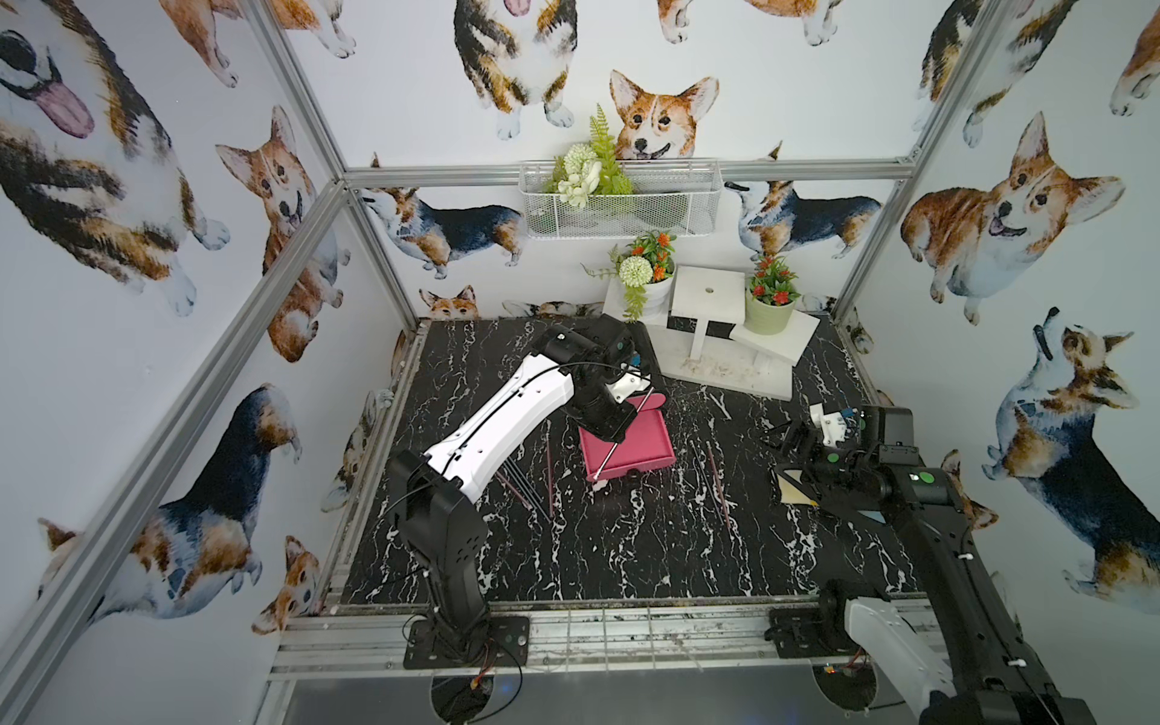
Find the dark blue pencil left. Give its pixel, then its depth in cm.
(534, 498), 91.4 cm
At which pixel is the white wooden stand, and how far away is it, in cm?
(719, 349), 114.1 cm
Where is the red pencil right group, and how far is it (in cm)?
(720, 493), 91.7 cm
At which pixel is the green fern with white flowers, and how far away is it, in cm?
(585, 170), 80.3 cm
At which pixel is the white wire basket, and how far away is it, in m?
(674, 191), 0.955 m
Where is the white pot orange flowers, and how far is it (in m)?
(645, 270), 0.876 m
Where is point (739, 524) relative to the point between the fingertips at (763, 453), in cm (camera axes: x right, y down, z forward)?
-1.1, 16.2, 10.8
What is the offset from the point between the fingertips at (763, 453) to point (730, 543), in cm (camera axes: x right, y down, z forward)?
-3.4, 19.0, 8.8
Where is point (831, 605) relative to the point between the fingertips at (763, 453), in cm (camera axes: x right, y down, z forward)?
7.0, 20.8, -9.3
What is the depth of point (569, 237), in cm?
93.1
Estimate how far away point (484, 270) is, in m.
1.143
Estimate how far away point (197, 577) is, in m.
0.604
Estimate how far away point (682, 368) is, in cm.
111.0
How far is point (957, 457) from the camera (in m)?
0.886
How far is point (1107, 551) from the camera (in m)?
0.613
